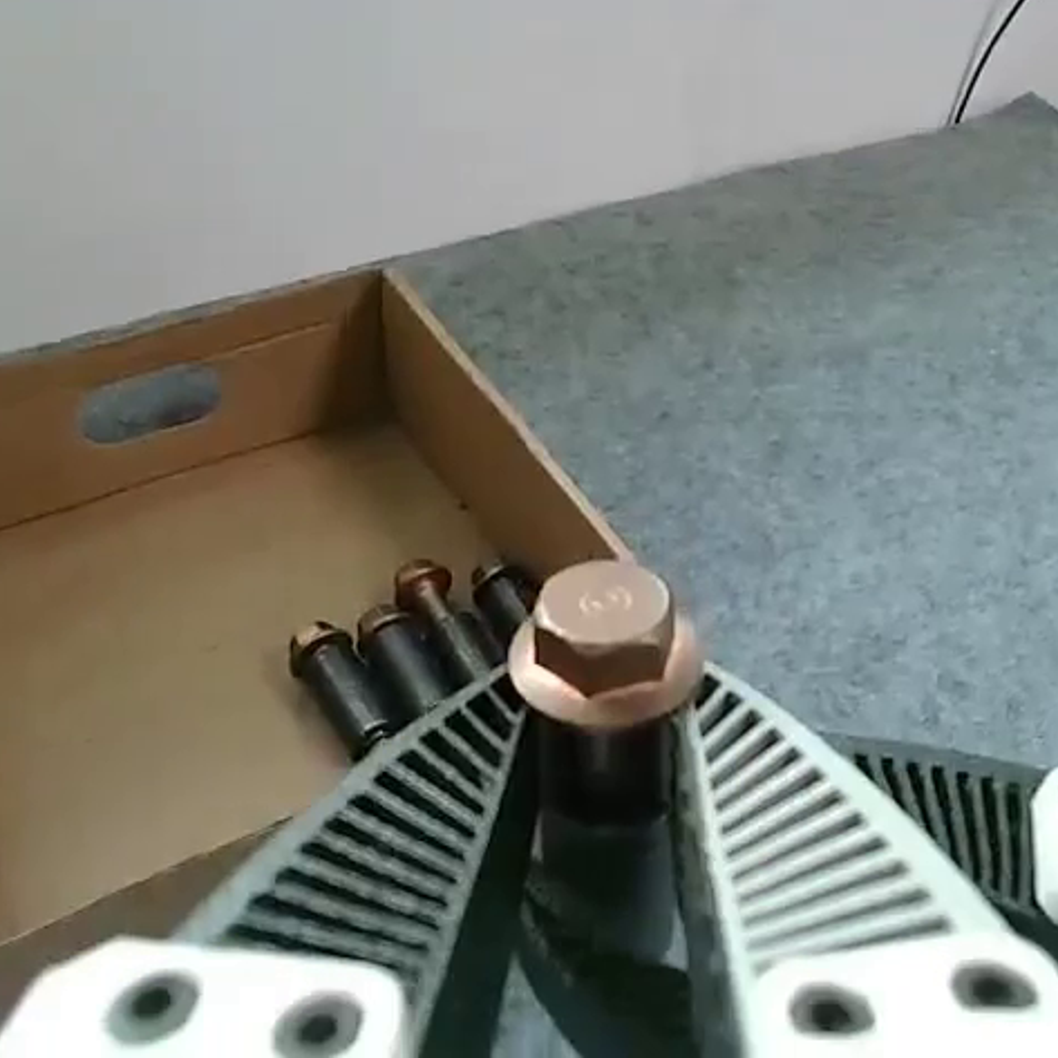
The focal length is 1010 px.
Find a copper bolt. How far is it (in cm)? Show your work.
Location: (605, 656)
Opposite edges: (606, 562), (606, 728)
Size in the image = 728 - 562 = 166 px
True size ≈ 1.9 cm
Depth = focal length * true size / size in the image = 1010 * 1.9 / 166 = 11.6 cm
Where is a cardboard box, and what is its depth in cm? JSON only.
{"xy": [119, 732], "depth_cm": 30.9}
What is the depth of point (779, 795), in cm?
9.6
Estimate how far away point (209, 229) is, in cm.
46.4
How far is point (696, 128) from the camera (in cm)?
57.4
